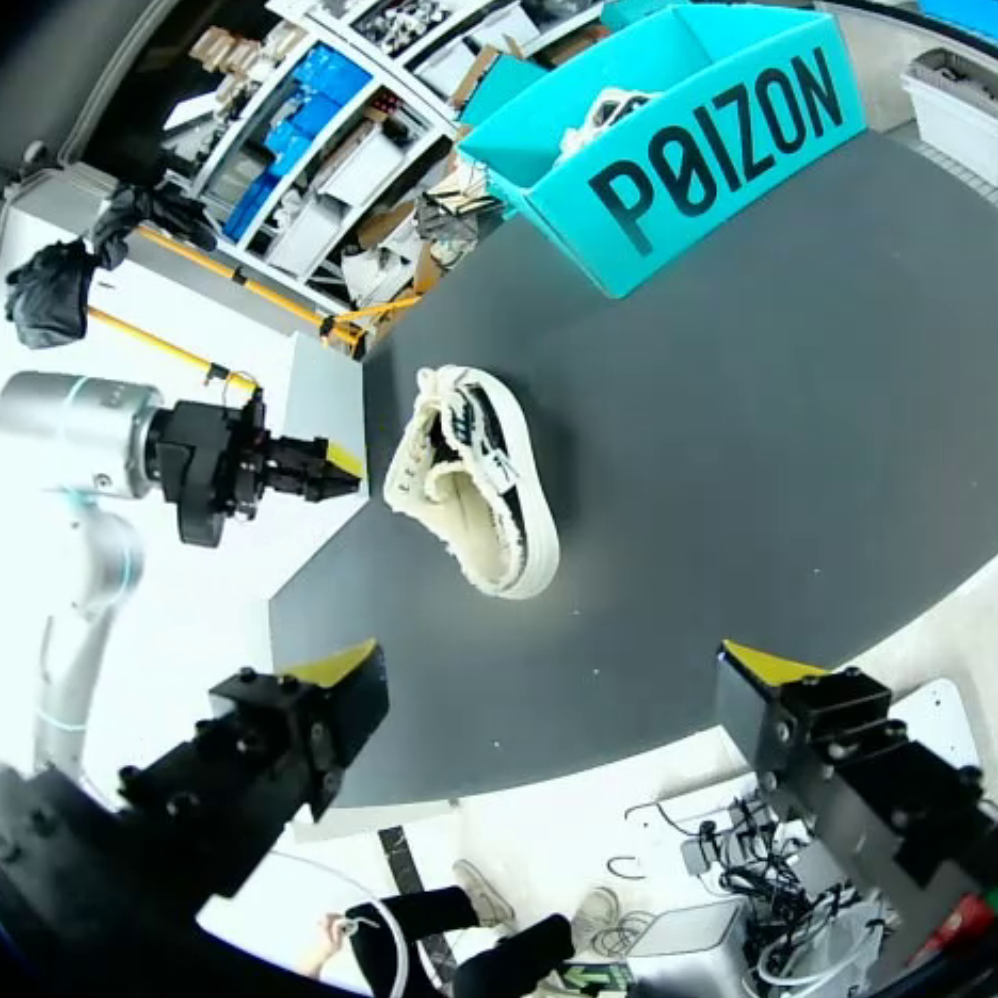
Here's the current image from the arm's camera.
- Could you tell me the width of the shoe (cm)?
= 13.3
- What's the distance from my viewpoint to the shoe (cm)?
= 37.9
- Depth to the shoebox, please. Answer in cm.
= 30.7
